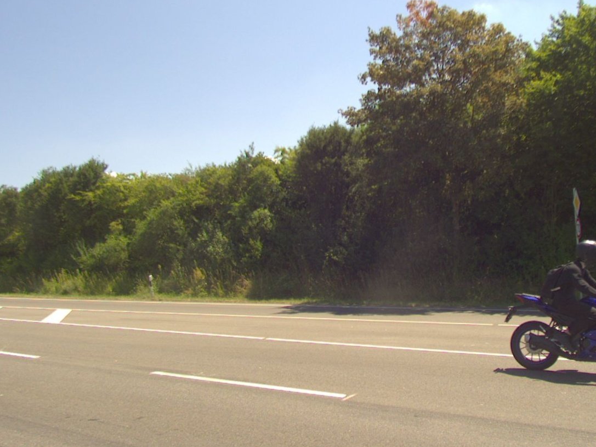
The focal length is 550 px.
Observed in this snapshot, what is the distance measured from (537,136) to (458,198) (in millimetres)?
3562

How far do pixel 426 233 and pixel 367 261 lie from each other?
2.59m

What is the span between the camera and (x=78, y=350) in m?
10.4

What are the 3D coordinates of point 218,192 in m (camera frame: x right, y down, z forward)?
(-4.29, -1.63, 30.34)

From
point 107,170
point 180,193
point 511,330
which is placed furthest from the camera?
point 107,170

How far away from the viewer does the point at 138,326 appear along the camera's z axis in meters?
14.4

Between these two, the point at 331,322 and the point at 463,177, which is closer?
the point at 331,322

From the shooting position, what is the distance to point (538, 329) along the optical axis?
675 cm

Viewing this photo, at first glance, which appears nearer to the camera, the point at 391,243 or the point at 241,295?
the point at 391,243

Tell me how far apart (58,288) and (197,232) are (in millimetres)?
9286

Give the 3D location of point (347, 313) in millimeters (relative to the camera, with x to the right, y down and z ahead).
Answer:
(1522, 2646, 16400)

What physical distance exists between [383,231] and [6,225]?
3066 cm

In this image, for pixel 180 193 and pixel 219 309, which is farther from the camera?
pixel 180 193

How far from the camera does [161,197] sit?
35113mm

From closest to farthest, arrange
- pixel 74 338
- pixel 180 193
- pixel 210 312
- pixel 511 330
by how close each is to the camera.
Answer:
pixel 511 330 < pixel 74 338 < pixel 210 312 < pixel 180 193

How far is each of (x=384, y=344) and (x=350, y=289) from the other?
38.8 ft

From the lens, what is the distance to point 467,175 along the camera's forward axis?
66.7 ft

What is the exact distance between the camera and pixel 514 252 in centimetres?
1931

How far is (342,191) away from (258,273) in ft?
17.3

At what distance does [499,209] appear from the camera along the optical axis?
19.5 meters

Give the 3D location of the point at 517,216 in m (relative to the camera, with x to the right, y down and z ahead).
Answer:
(7.87, -0.26, 19.17)

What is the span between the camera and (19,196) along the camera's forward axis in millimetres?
41333

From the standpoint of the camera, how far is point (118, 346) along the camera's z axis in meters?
10.6
